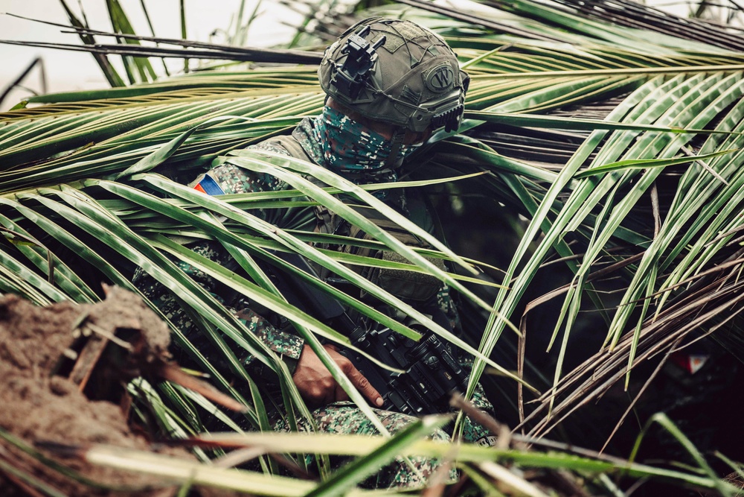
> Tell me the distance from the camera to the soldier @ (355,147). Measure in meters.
1.31
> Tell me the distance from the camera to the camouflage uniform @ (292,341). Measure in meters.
1.20
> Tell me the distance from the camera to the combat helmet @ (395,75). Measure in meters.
1.26
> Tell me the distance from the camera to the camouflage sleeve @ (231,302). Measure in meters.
1.20
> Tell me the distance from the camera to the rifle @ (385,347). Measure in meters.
1.28
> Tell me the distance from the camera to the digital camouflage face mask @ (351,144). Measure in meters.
1.31
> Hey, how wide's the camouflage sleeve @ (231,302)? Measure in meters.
0.15
